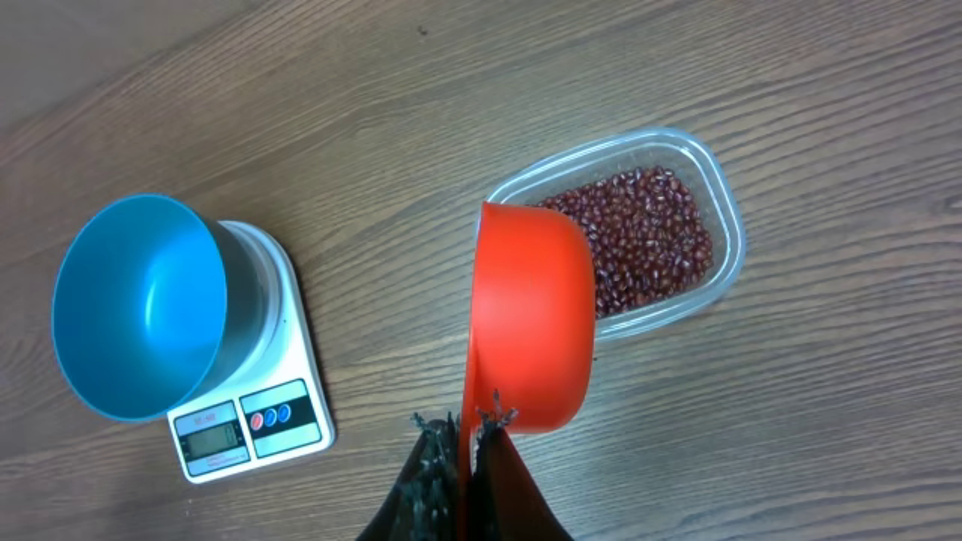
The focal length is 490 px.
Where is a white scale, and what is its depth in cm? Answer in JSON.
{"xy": [256, 423], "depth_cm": 41.5}
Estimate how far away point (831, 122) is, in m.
0.340
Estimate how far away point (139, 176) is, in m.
0.505
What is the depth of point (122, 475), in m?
0.470
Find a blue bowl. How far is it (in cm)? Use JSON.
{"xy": [158, 292], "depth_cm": 42.5}
